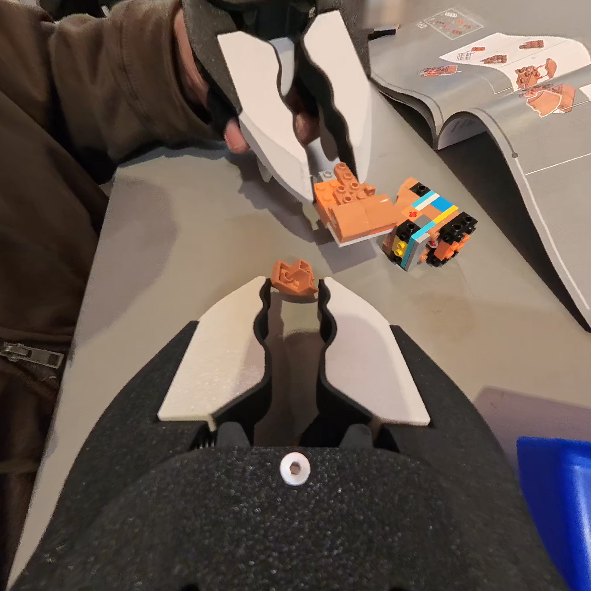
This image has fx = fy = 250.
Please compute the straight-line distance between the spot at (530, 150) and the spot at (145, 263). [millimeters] 283 millimeters
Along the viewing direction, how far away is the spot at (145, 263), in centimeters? 21.5 centimeters
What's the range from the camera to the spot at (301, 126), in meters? 0.179 meters
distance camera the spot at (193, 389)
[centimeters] 6.9 centimeters
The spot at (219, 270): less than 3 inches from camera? No
